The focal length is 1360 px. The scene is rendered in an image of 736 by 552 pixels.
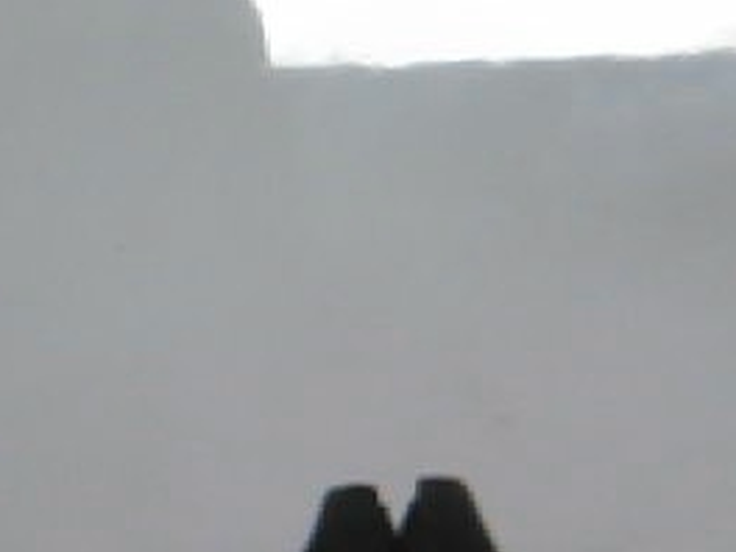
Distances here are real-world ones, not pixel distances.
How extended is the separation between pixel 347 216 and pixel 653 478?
86 millimetres

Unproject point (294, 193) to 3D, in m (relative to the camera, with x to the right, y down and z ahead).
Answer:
(-0.017, -0.018, 0.305)

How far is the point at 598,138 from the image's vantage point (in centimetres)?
30.1

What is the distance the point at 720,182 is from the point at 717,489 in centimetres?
6.6

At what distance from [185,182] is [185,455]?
2.43 inches

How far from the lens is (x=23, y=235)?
12.17 inches

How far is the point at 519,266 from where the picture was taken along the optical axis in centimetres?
29.4

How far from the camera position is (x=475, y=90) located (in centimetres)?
30.8

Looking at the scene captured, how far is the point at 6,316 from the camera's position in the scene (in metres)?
0.30

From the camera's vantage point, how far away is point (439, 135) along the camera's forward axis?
306mm

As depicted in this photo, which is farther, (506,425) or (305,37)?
(305,37)

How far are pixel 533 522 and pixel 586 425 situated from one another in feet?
0.07

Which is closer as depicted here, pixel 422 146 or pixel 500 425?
pixel 500 425

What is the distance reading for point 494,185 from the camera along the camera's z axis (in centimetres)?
30.1

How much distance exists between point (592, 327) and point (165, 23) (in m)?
0.12

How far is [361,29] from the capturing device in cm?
31.6

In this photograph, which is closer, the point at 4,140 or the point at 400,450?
the point at 400,450

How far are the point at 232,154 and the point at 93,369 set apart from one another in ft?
0.19

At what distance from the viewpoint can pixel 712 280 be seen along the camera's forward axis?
0.947ft

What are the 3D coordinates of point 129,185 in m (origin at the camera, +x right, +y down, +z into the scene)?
(-0.054, -0.021, 0.310)

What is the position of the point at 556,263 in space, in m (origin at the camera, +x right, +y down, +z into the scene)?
(0.041, -0.003, 0.294)
